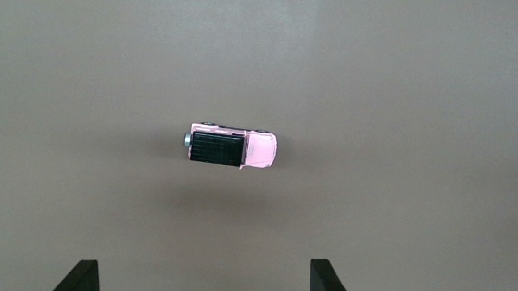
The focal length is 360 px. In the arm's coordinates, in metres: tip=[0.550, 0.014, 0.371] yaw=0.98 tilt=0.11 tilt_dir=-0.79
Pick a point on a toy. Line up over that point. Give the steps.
Toy: pixel (211, 143)
Going straight down, the gripper lands at: (226, 126)
Error right in the image ~ -0.020 m
Error up in the image ~ -0.017 m
Image right, in the arm's axes = (cos(yaw), sin(yaw)) = (cos(0.98), sin(0.98)) = (0.557, 0.830)
Image up, in the arm's axes = (-sin(yaw), cos(yaw)) = (-0.830, 0.557)
Move = error right * image right + error up * image up = -0.020 * (0.557, 0.830) + (-0.017) * (-0.830, 0.557) = (0.003, -0.026) m
Goal = tip + move = (0.550, 0.014) + (0.003, -0.026) = (0.553, -0.012) m
Distance to move = sqrt(0.003**2 + (-0.026)**2) = 0.026 m
Lined up already (within 0.02 m)? 0.026 >= 0.02, so no
